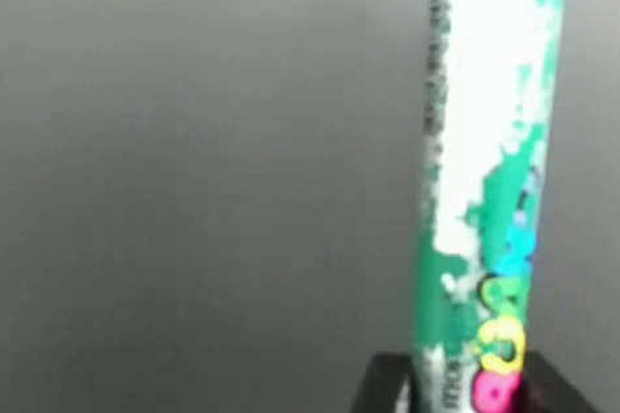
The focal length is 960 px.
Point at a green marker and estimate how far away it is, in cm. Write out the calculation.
Position in the image: (485, 129)
Edge pixels: (419, 236), (535, 245)
Span in the image = sqrt((535 - 419)^2 + (245 - 236)^2) = 116 px
Real span: about 1.7 cm
Depth = focal length * real span / span in the image = 960 * 1.7 / 116 = 14.1 cm
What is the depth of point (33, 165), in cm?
20.2
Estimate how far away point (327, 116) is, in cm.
20.0
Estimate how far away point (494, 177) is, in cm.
14.0
